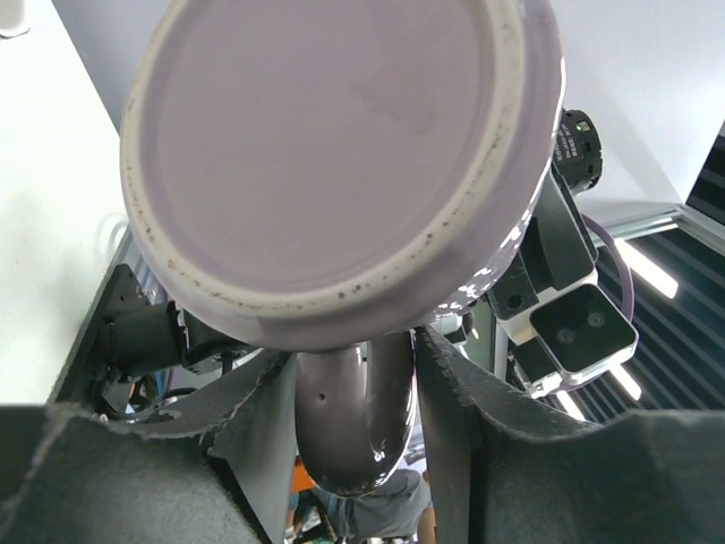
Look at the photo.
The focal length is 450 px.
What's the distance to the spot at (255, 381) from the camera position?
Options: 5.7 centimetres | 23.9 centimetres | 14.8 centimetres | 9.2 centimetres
9.2 centimetres
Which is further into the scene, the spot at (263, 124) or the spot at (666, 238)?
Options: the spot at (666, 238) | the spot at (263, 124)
the spot at (666, 238)
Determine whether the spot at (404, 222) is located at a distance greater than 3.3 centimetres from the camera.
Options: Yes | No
Yes
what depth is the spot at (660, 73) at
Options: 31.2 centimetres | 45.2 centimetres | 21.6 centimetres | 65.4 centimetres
65.4 centimetres
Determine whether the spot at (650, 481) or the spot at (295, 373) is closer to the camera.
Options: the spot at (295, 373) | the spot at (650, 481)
the spot at (650, 481)
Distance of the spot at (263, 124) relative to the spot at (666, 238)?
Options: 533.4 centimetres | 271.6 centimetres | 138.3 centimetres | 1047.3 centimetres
271.6 centimetres
